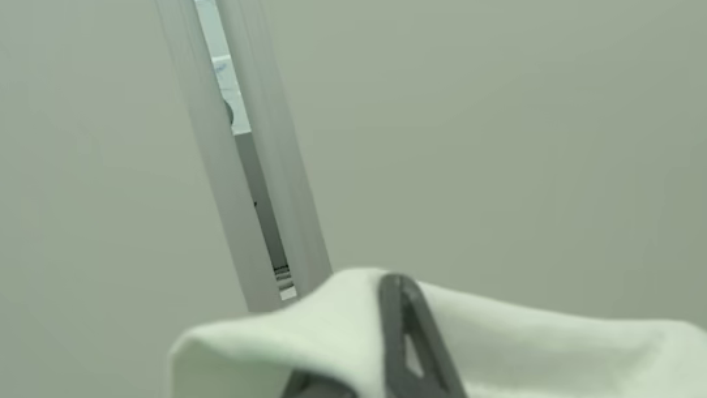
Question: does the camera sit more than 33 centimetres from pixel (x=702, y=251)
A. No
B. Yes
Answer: B

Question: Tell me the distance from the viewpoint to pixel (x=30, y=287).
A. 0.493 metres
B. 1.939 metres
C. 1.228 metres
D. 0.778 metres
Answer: A

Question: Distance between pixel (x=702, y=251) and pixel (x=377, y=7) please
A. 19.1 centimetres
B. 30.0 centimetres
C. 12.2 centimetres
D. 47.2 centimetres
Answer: D

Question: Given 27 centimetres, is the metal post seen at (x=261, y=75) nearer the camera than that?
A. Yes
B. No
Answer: B

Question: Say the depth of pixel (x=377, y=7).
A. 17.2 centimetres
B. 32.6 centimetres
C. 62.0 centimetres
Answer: C

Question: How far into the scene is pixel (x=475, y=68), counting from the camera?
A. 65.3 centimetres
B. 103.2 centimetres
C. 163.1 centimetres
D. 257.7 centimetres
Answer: A

